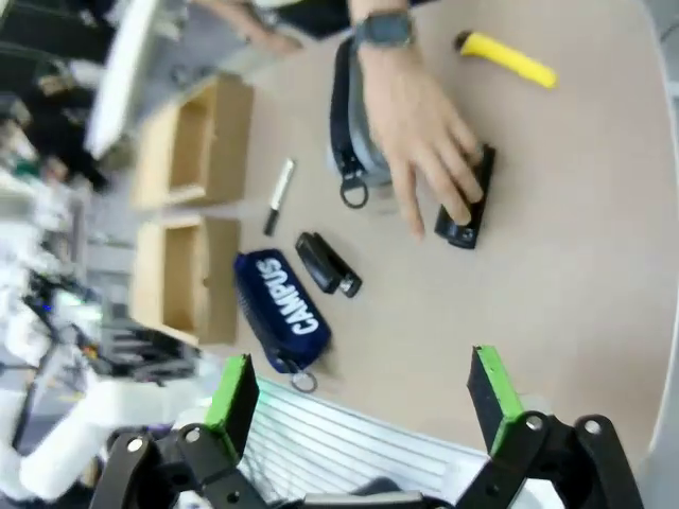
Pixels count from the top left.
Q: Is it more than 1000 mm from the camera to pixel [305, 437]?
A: No.
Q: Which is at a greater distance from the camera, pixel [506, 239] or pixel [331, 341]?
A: pixel [331, 341]
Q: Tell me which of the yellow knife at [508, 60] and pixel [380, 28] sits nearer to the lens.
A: pixel [380, 28]
